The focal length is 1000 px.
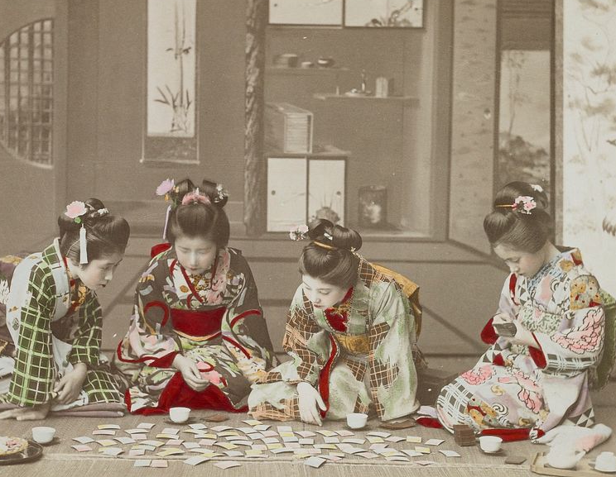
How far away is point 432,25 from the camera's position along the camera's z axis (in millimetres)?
5433

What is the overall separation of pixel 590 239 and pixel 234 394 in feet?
6.19

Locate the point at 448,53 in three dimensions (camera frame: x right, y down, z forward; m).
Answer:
(0.77, -1.02, 5.51)

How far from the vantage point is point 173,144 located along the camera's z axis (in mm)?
5451

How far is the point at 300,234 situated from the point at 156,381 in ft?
3.21

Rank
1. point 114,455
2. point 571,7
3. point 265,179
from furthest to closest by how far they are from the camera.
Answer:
point 265,179 → point 571,7 → point 114,455

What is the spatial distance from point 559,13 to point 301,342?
6.57 feet

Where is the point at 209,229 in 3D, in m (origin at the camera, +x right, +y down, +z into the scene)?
(-0.44, -0.04, 4.48)

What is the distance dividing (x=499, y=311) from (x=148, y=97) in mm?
2213

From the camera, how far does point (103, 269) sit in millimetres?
4331

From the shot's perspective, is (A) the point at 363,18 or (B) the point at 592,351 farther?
(A) the point at 363,18

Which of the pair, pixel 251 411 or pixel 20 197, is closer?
pixel 251 411

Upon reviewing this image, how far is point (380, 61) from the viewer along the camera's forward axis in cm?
562

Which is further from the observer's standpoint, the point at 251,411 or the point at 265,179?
the point at 265,179

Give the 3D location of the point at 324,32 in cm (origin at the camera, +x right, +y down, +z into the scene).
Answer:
(9, -114, 553)

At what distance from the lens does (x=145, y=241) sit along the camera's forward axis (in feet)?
17.6

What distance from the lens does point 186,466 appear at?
3.92 meters

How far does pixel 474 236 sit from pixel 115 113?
2.12 metres

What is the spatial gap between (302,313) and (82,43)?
2105 mm

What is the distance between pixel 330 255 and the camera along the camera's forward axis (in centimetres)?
424

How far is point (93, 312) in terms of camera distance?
451 cm

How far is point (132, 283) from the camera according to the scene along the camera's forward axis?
5452mm

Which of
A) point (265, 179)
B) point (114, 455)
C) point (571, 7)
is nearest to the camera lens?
point (114, 455)
